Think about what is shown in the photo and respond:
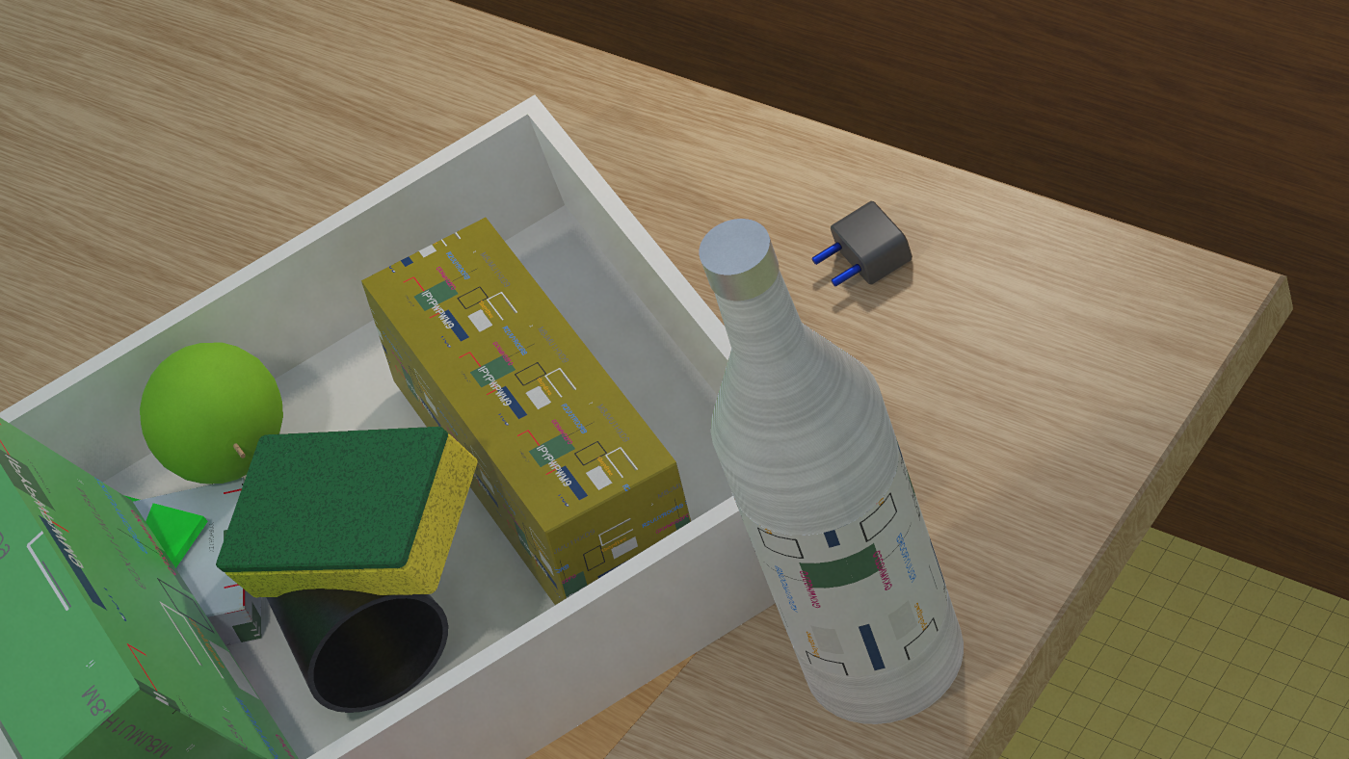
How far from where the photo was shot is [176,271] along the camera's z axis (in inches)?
85.47

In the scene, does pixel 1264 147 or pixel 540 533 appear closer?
pixel 540 533

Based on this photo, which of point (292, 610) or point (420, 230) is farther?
point (420, 230)

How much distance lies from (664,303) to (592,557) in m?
0.16

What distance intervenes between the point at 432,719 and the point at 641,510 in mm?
142

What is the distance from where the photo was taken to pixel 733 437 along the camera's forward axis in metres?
1.74

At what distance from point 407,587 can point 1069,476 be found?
0.32 m

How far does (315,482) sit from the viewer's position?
192.1cm

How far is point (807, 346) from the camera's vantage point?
1720mm

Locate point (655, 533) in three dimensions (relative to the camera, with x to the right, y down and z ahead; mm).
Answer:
(-9, 73, 1926)

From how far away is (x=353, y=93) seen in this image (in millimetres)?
2221

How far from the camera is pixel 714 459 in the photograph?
2.00 m

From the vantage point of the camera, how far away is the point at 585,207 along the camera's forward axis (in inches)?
81.51

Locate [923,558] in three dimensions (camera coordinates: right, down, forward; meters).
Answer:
(0.111, 0.080, 1.822)

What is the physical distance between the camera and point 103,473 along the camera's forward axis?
2082mm

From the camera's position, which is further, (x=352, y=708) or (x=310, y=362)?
(x=310, y=362)

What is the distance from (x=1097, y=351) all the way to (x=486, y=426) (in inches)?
11.86
